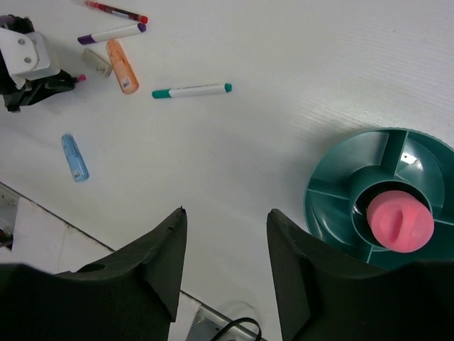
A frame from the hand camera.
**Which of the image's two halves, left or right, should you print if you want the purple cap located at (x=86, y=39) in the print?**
left

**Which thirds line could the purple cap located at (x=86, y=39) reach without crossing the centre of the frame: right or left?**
left

